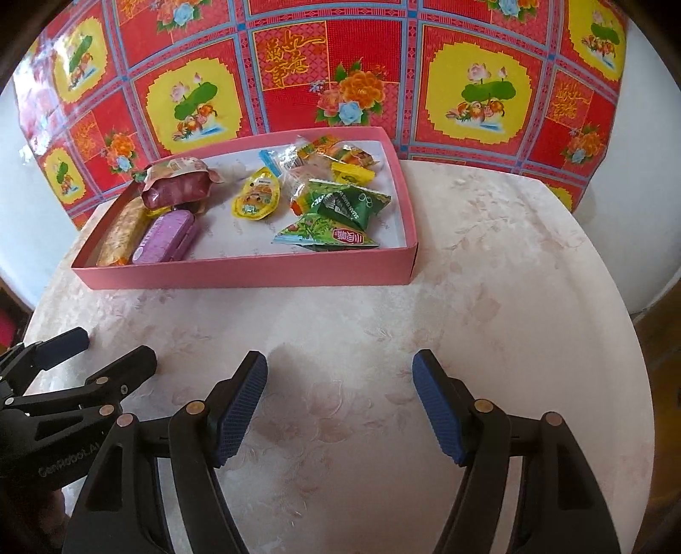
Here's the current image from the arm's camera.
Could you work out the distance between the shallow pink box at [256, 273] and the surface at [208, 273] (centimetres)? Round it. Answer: Roughly 3 cm.
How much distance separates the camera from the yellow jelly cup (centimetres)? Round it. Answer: Roughly 18 cm.
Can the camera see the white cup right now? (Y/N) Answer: N.
